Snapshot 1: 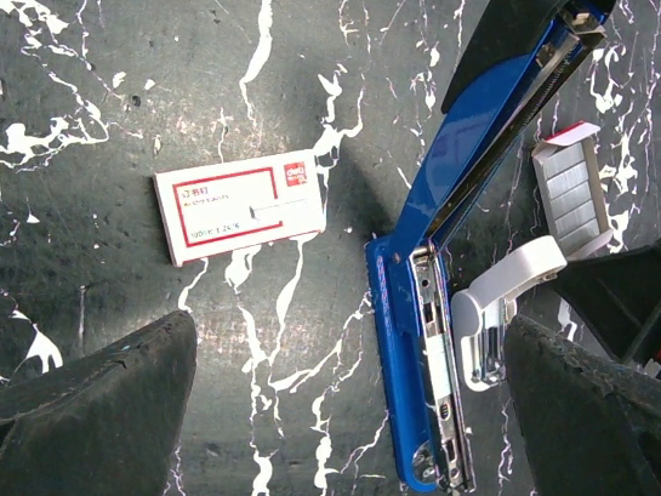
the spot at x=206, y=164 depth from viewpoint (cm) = 23.4
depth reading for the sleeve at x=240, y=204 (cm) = 22.7
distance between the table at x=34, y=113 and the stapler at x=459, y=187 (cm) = 16.8
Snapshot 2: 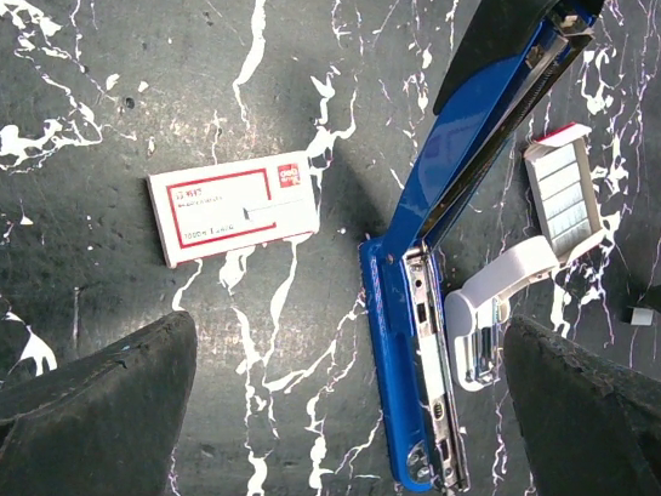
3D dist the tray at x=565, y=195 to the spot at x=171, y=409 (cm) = 27.8
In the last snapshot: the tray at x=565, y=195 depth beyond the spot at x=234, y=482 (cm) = 6.4
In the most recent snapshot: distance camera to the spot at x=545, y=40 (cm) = 15.2
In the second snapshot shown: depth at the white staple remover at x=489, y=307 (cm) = 28.1
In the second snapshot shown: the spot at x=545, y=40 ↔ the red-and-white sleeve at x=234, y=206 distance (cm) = 13.6
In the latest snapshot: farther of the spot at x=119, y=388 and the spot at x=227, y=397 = spot at x=227, y=397
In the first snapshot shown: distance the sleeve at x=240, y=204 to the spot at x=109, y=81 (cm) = 7.0
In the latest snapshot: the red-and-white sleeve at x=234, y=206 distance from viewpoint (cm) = 22.8
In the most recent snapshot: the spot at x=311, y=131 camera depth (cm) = 25.5
